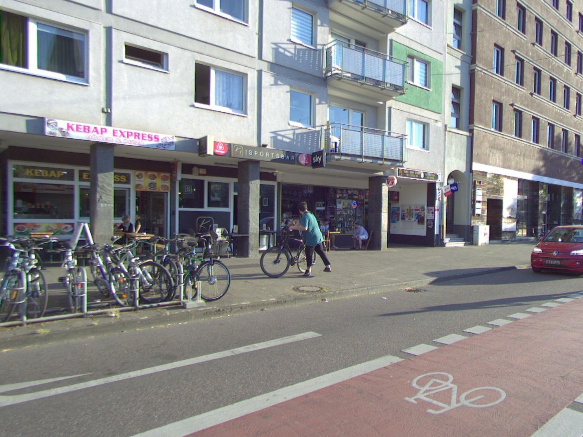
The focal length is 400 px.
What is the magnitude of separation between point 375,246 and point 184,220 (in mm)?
7959

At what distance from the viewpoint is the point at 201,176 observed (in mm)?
14979

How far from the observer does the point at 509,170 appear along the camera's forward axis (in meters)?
23.3

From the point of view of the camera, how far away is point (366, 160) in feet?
50.0

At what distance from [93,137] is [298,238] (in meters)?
5.70

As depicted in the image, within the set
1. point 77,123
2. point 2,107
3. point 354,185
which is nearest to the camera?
point 2,107

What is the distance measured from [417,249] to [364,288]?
356 inches

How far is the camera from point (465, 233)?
2103 centimetres

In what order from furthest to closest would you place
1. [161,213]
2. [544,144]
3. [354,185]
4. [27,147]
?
1. [544,144]
2. [354,185]
3. [161,213]
4. [27,147]

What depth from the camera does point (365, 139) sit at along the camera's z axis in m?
15.0

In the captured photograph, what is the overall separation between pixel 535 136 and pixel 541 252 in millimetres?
17863

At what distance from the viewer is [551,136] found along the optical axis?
27.4 meters

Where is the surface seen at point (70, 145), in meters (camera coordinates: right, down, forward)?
(-6.12, -1.95, 11.84)

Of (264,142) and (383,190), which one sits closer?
(264,142)

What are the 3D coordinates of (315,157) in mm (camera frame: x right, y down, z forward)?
(873, -2082, 14448)

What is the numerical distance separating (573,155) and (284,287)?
100.0 ft

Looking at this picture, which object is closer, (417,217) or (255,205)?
(255,205)

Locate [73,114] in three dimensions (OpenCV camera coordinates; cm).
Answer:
(-531, -246, 1041)

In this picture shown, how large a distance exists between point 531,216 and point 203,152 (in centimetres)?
2394

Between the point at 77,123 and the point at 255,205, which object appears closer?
the point at 77,123

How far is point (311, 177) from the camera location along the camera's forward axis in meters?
17.9

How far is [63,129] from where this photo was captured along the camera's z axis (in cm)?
1021

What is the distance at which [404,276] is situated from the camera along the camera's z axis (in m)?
10.1
